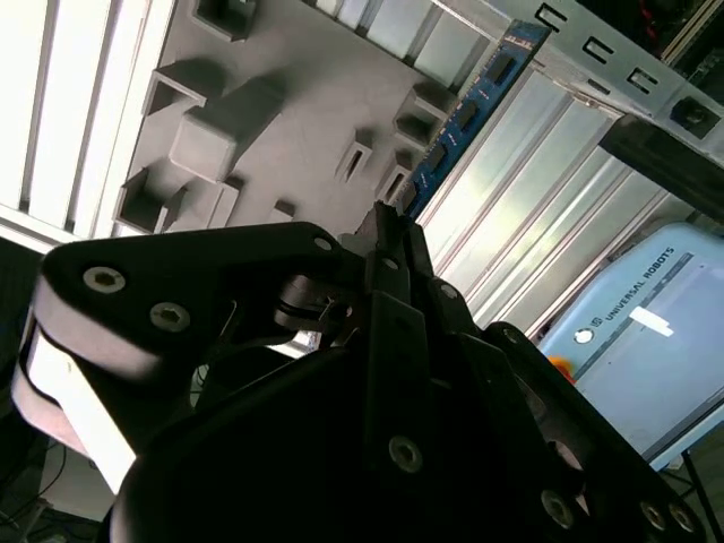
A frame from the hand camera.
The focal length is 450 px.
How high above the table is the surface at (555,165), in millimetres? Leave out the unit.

0

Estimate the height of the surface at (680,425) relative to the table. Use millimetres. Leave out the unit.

25

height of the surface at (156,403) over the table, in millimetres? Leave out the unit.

303

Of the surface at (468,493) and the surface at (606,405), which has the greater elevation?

surface at (468,493)

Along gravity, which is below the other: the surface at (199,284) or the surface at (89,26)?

surface at (89,26)

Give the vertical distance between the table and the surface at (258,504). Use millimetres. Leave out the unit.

320

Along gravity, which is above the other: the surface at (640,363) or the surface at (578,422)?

surface at (578,422)

